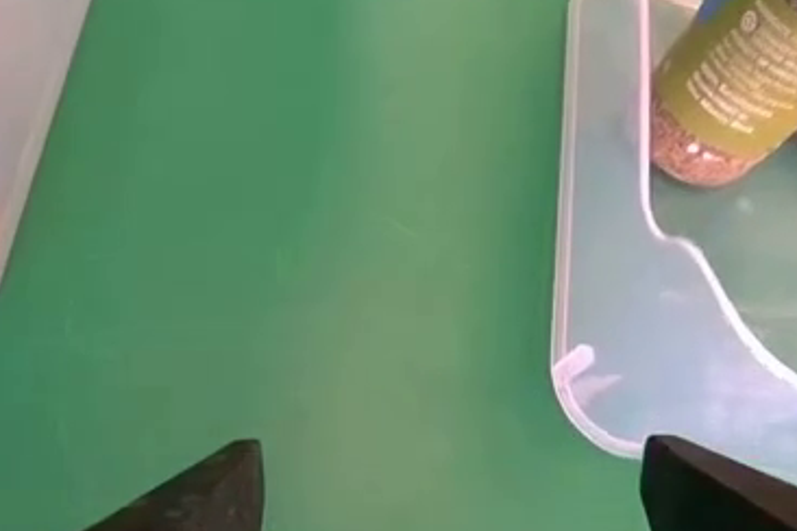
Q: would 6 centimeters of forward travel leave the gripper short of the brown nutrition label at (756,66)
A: yes
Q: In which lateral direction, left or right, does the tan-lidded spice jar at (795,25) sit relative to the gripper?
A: right
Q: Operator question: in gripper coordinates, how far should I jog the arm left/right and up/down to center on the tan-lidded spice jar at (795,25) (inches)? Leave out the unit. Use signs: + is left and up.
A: (-4, 3)
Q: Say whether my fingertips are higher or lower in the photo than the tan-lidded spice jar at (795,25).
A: lower
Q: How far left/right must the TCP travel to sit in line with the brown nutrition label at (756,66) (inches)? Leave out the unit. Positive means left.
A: -3
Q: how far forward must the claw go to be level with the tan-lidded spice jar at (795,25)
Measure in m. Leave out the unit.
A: 0.09
